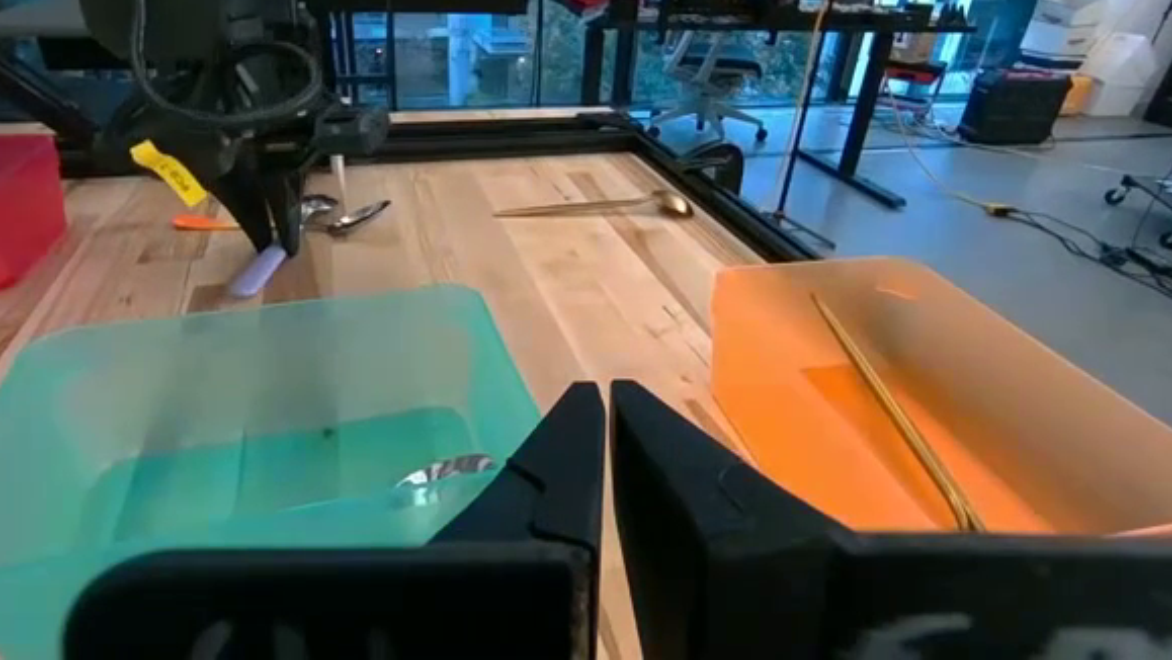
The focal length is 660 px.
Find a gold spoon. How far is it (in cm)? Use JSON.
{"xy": [675, 205], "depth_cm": 58.0}
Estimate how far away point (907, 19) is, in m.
2.586
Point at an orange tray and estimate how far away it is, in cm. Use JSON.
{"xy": [1061, 458], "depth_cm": 27.8}
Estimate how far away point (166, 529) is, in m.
0.267
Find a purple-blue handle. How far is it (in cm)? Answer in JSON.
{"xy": [252, 278], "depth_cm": 44.0}
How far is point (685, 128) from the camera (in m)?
3.579
